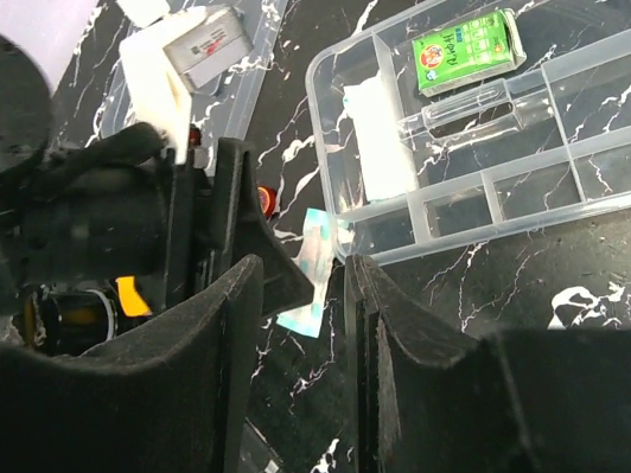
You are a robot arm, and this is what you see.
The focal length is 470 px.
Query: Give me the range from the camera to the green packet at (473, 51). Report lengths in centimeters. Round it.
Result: 28 centimeters
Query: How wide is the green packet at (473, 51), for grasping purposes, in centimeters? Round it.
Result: 4 centimeters
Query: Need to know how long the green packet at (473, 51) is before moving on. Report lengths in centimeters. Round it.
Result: 6 centimeters
